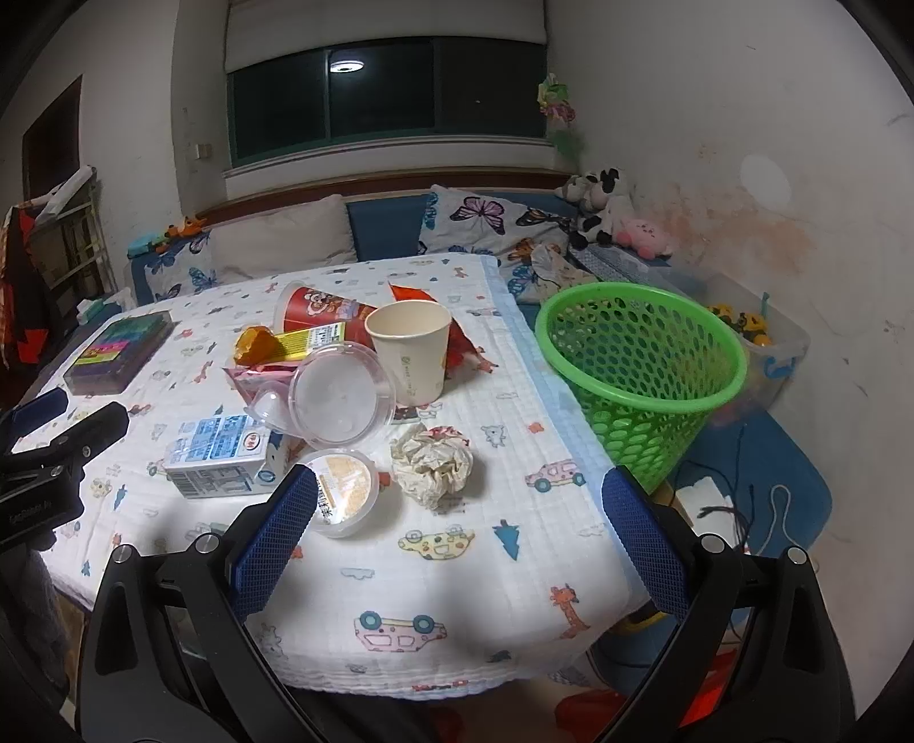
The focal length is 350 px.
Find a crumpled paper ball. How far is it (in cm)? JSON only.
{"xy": [432, 464], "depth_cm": 22.0}
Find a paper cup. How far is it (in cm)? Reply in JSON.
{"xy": [412, 352], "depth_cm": 29.2}
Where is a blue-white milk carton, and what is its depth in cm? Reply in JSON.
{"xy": [219, 454], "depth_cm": 22.3}
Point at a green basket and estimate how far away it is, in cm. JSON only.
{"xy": [640, 366], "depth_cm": 51.7}
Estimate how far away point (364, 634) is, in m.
0.16
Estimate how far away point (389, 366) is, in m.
0.30
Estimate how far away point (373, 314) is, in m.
0.32
